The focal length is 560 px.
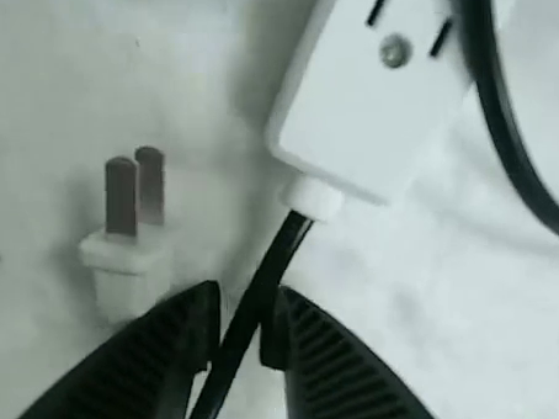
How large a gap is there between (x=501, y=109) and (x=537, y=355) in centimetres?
5.9

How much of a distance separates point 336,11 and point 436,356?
7.9 centimetres

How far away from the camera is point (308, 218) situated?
0.119m

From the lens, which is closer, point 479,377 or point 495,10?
point 495,10

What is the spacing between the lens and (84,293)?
0.122m

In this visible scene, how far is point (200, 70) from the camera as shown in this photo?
115 millimetres

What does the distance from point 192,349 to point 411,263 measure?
0.051 m

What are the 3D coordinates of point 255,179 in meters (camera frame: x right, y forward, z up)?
(-0.005, 0.120, 0.006)

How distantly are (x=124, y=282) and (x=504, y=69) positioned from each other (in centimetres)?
8.9

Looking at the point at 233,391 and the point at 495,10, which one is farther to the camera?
the point at 233,391

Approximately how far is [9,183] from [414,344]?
97mm

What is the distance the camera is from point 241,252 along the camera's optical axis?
0.123 meters

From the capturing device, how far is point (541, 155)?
0.402 feet

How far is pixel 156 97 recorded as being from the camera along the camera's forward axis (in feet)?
0.379

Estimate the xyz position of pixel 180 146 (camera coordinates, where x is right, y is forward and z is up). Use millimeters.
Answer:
(-21, 118, 13)

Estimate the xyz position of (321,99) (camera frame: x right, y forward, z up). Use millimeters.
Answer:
(8, 108, 21)

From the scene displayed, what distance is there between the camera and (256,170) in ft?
0.392

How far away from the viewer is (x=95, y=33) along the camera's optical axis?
11.2 cm

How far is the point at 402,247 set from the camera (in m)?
0.125

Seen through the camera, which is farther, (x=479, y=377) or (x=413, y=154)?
(x=479, y=377)

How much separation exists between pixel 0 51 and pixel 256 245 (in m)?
0.067
